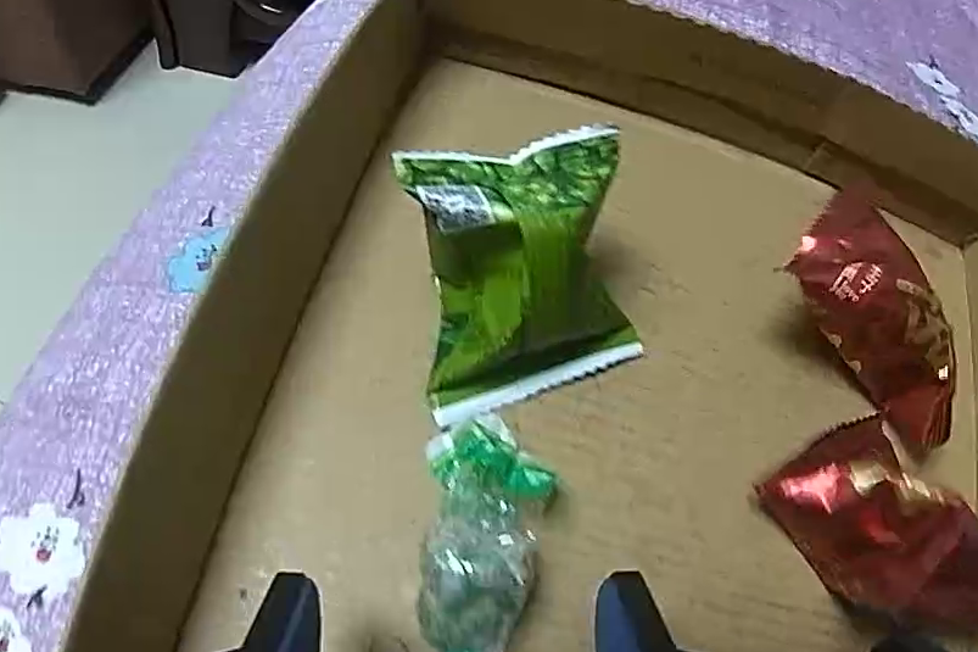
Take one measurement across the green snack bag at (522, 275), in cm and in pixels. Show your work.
Real span ~ 5.3 cm
Edges: (506, 157), (539, 392)
Span in the image = sqrt((539 - 506)**2 + (392 - 157)**2) = 237 px
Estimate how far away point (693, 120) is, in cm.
20.9
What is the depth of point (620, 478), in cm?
16.6
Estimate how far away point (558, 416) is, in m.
0.171
